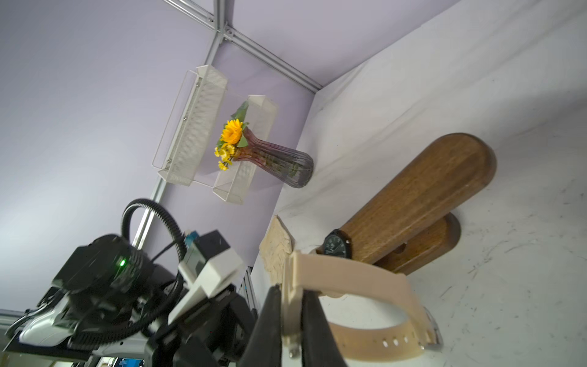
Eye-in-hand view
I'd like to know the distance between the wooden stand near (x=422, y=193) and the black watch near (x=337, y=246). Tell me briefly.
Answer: About 11.1 cm.
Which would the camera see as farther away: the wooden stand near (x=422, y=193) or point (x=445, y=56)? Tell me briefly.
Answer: Point (x=445, y=56) sits farther back.
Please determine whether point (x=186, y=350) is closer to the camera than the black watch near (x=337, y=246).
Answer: Yes.
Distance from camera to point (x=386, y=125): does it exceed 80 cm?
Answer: No.
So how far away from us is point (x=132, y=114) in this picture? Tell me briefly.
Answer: 63.7 cm.
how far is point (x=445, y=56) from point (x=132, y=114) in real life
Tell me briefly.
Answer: Somewhere around 79.2 cm.
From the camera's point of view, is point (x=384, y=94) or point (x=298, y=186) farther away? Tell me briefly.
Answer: Point (x=298, y=186), it's more distant.
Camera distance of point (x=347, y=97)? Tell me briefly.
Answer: About 55.1 cm.
